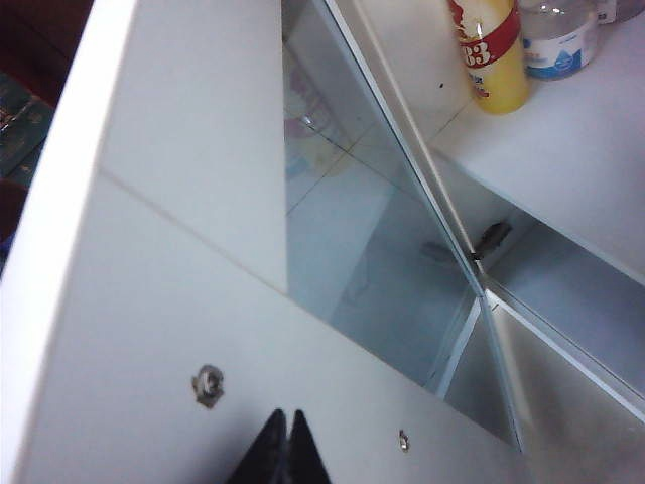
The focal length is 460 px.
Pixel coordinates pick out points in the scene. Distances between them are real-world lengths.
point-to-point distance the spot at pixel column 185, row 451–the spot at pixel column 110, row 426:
17 mm
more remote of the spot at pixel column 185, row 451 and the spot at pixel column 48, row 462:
The spot at pixel column 185, row 451
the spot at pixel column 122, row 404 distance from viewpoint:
80 mm
